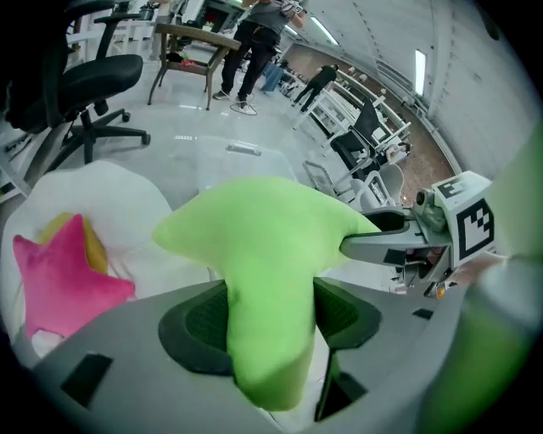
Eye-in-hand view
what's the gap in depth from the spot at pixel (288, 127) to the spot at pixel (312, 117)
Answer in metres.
1.9 m
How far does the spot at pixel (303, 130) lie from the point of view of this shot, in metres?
2.2 m
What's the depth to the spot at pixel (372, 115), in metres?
0.9 m
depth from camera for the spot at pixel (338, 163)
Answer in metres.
2.6 m
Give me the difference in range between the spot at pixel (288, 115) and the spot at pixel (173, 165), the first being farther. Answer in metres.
1.6 m
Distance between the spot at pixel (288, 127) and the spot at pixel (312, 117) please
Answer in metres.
3.0 m
